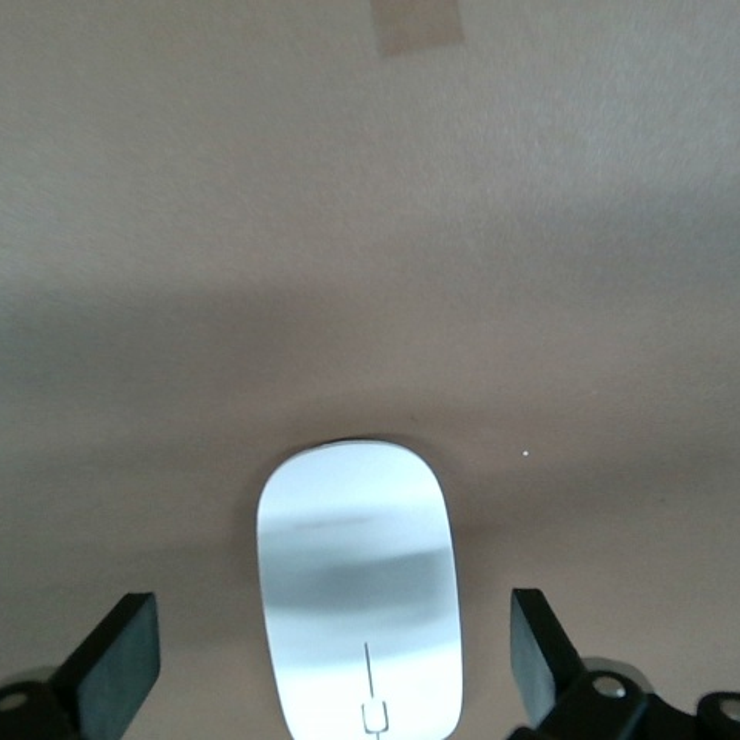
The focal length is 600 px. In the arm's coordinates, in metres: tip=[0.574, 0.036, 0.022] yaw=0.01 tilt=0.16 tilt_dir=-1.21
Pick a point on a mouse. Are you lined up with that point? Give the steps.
Mouse: at (355, 532)
Spot straight below the gripper: (337, 560)
Offset right in the picture ≈ 0.006 m
Offset up in the picture ≈ 0.009 m
Picture right, in the arm's axes = (cos(yaw), sin(yaw)) = (cos(0.01), sin(0.01)) = (1.000, 0.010)
Picture up, in the arm's axes = (-sin(yaw), cos(yaw)) = (-0.010, 1.000)
Move = offset right * picture right + offset up * picture up = 0.006 * (1.000, 0.010) + 0.009 * (-0.010, 1.000) = (0.006, 0.009) m
New position = tip + move = (0.574, 0.036) + (0.006, 0.009) = (0.580, 0.045) m
Length of the move = sqrt(0.006^2 + 0.009^2) = 0.011 m
Lined up (within 0.02 m)? 0.011 < 0.02, so yes
